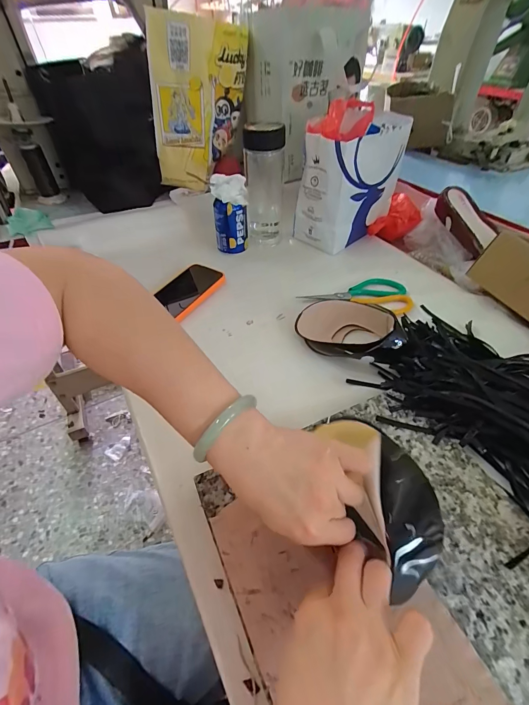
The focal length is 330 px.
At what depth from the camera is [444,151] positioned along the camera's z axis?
1054 millimetres

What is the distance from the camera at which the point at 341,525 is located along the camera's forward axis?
250mm

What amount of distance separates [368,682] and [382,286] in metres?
0.548

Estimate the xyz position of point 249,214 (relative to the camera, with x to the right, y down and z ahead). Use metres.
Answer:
(-0.034, -0.309, 0.734)

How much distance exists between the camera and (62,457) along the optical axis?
1.145m

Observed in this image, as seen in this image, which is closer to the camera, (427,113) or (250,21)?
(250,21)

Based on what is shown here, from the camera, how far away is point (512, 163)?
93.7 centimetres

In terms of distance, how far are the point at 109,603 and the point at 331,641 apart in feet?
0.906

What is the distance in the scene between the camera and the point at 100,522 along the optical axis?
0.999 metres

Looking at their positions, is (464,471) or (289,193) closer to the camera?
(464,471)

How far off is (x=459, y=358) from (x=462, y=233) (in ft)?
1.323

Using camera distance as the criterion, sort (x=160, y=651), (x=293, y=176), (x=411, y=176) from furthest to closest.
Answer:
(x=411, y=176)
(x=293, y=176)
(x=160, y=651)

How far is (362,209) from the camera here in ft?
2.211

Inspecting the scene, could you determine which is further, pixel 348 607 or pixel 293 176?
pixel 293 176

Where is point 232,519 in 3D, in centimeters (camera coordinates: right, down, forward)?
(-3.0, 16.1, 31.5)

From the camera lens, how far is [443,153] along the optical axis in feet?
3.475

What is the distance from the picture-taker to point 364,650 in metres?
0.192

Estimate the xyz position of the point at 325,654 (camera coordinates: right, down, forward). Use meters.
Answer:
(0.036, 0.176, 0.191)

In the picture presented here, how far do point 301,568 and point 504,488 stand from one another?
8.85 inches

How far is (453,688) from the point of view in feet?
0.769

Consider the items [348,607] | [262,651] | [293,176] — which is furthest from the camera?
[293,176]

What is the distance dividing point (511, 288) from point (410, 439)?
0.354 meters

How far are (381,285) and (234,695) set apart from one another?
0.581m
